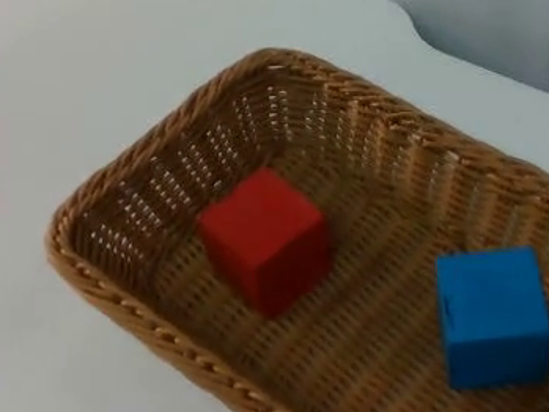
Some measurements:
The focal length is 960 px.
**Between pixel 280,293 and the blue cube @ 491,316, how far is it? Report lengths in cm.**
12.0 centimeters

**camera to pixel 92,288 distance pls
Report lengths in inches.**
19.0 inches

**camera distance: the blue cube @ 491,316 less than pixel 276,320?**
Yes

